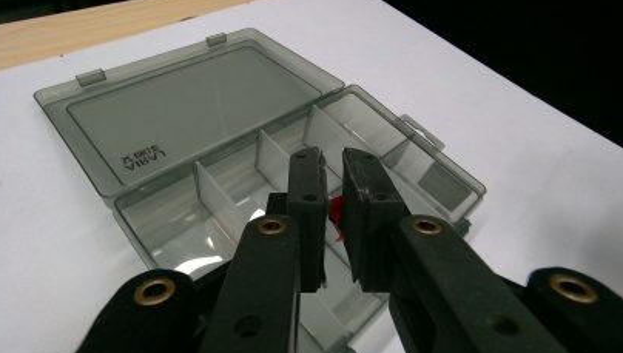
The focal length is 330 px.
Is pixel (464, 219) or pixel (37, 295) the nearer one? The closer one is pixel (37, 295).
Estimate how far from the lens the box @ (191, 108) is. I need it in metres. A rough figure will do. It's 0.27 m away.
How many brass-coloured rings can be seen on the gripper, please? Four brass-coloured rings.
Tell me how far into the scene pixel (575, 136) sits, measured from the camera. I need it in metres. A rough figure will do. 0.37 m or so.
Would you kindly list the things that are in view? In view are a black gripper, an open translucent compartment case, a small red item, a white surface and a strip of light wood.
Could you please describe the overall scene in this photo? A translucent grey plastic case with divided compartments lies open on a white surface. The black jaws of a gripper reach over it from the bottom of the photo, with something small and red visible between or behind them. A strip of light wood shows at the top left, and the top right corner is dark.
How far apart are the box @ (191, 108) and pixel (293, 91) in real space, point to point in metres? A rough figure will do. About 0.09 m apart.
